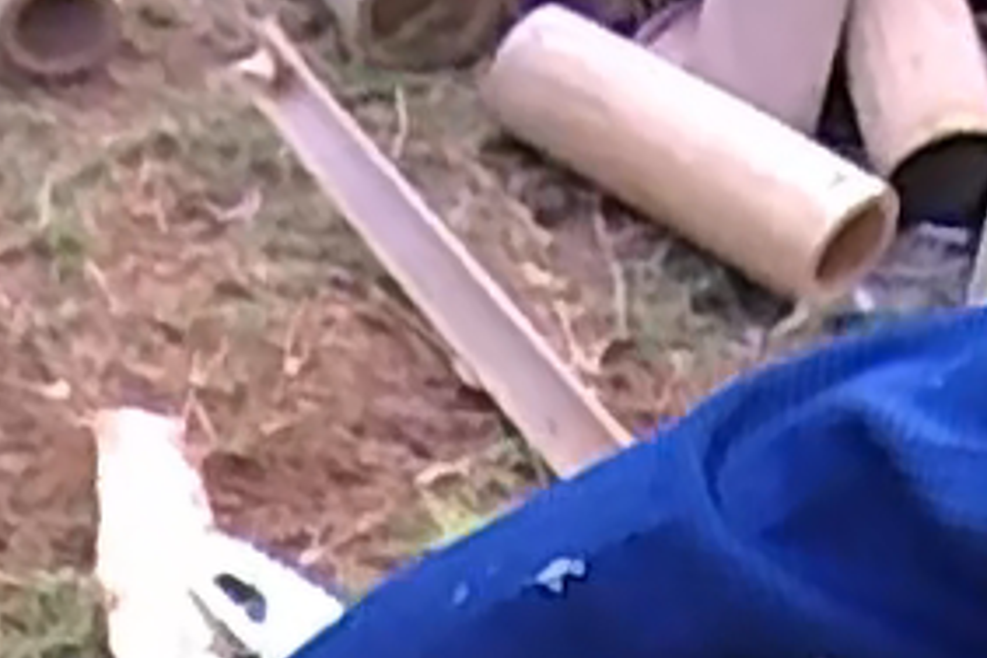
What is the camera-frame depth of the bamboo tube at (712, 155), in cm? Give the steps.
Opposite edges: (501, 40), (876, 262)
Actual span across the view ≈ 19.6 cm
Span in the image = √((876 − 501)² + (262 − 40)²) = 436 px
Focal length ≈ 2150 px
Depth = focal length × actual span ÷ span in the image = 2150 × 19.6 ÷ 436 = 96.7 cm
